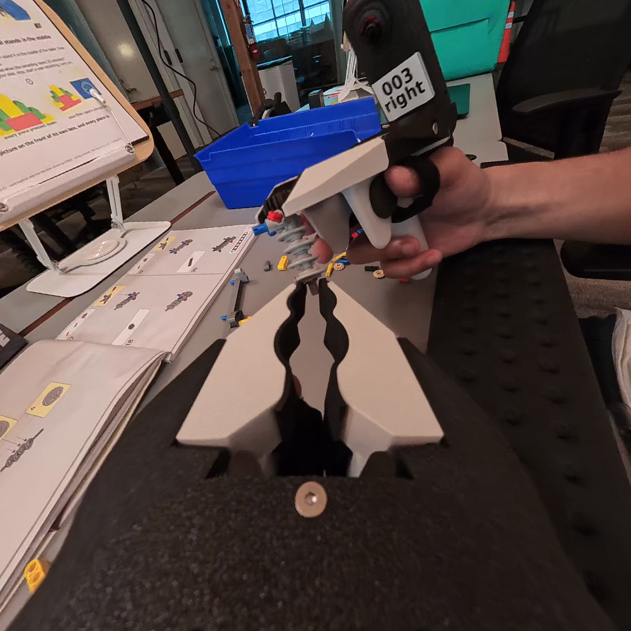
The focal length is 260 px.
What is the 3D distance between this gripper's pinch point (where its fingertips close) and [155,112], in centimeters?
232.5

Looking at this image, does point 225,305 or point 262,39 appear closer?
point 225,305

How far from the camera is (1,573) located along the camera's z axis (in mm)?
165

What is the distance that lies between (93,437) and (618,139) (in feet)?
10.19

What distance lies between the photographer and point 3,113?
0.33 m

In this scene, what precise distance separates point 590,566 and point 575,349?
0.12 metres

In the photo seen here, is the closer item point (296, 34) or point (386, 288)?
point (386, 288)

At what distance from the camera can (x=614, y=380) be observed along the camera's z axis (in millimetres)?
208

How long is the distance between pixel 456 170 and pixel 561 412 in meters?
0.16

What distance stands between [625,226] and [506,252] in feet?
0.31

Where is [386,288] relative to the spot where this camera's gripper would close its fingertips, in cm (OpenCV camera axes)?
(7.6, -1.4, 12.9)

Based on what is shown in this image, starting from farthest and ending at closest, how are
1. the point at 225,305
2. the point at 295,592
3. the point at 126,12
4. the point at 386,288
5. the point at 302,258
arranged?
the point at 126,12 > the point at 225,305 > the point at 386,288 > the point at 302,258 > the point at 295,592

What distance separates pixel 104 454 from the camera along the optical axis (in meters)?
0.21

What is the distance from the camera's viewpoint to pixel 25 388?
275 mm

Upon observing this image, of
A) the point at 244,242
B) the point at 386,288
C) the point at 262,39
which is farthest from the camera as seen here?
the point at 262,39

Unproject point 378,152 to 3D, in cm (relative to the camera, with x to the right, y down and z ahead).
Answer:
(3.3, -8.4, 13.7)

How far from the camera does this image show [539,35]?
882mm

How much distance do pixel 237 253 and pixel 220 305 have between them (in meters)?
0.11

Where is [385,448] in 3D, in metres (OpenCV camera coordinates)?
(0.017, 0.032, 0.064)

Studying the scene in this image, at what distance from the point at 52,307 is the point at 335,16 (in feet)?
22.97

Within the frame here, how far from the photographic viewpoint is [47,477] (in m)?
0.20

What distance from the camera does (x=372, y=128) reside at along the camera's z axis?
52.8 centimetres

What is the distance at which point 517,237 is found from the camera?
0.26 meters

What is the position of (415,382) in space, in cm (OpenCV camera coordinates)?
(3.0, 2.0, 7.9)

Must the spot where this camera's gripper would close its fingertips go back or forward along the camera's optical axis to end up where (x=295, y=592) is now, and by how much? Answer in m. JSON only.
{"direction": "back", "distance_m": 0.113}

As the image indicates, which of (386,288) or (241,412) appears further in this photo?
(386,288)

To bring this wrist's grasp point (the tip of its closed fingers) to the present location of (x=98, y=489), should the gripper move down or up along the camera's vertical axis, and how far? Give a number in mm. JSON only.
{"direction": "down", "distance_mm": 50}
